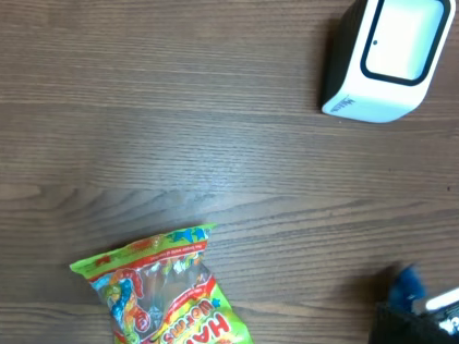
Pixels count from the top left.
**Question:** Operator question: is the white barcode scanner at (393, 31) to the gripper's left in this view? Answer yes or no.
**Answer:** no

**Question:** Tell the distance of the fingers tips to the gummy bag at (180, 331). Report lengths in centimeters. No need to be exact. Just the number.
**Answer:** 28

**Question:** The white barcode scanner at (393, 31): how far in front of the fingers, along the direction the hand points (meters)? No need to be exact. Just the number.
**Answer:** 0.30

